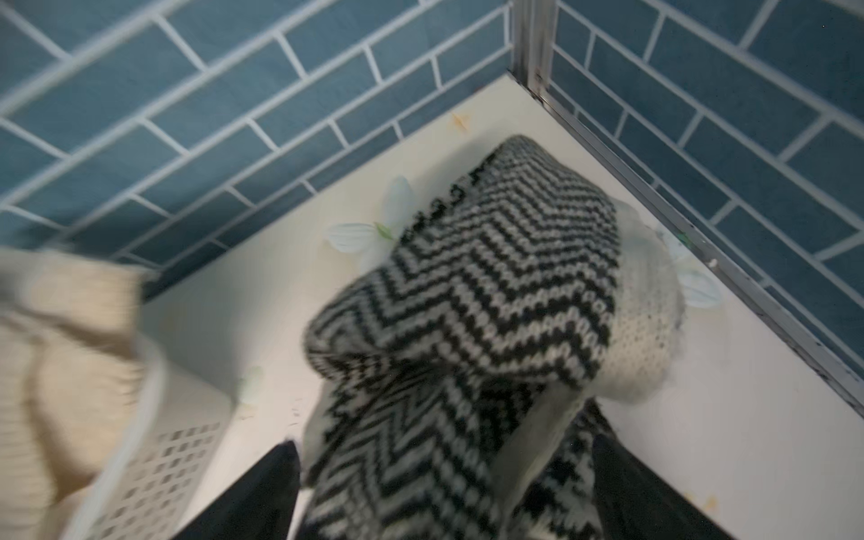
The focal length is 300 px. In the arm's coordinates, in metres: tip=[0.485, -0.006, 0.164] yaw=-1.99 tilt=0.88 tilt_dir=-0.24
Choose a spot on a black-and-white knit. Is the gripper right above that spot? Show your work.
Black-and-white knit: pixel (491, 280)
Going straight down, the gripper lands at: (476, 428)
Error right in the picture ≈ 0.021 m
Error up in the picture ≈ 0.050 m
Picture right, in the arm's axes = (cos(yaw), sin(yaw)) = (cos(-1.99), sin(-1.99)) = (-0.407, -0.913)
Picture up, in the arm's axes = (-sin(yaw), cos(yaw)) = (0.913, -0.407)
Move = error right × picture right + error up × picture up = 0.021 × (-0.407, -0.913) + 0.050 × (0.913, -0.407) = (0.037, -0.040) m
New position = tip + move = (0.485, -0.006) + (0.037, -0.040) = (0.522, -0.046) m
Distance to move = √(0.037² + (-0.040)²) = 0.054 m
Lined up (within 0.02 m)? 0.054 ≥ 0.02, so no
